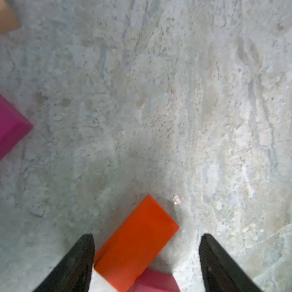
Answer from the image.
Estimate how far from the lens the table at [243, 126] is. Give it in centimetres. Use a full sentence.

The distance from the camera to the table at [243, 126] comes out to 12.2 cm.

Estimate how far from the lens the pink block at [154, 281] is. Give it in centimetres. Use a full sentence.

The distance from the camera to the pink block at [154, 281] comes out to 10.2 cm.

Estimate how far from the lens the spot at [220, 157] is. Give it in centimetres. Use a full sentence.

The distance from the camera to the spot at [220, 157] comes out to 11.8 cm.

